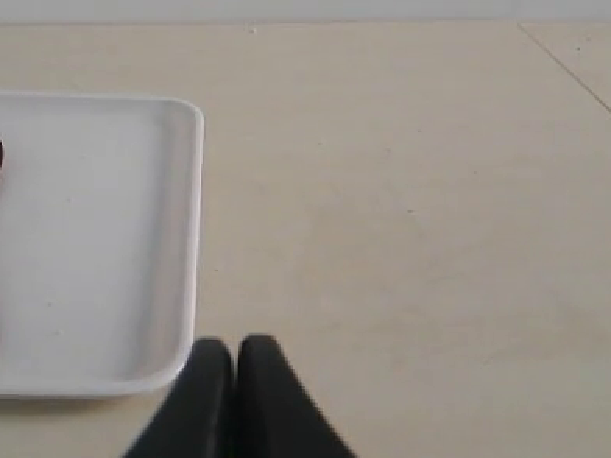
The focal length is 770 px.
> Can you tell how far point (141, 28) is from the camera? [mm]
approximately 640 mm
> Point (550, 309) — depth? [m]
approximately 0.410 m
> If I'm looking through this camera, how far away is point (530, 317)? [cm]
approximately 40.3 cm
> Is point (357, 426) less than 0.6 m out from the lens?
yes
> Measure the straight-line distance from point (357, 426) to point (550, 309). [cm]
approximately 13.3 cm
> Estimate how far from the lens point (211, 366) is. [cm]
approximately 10.4 cm
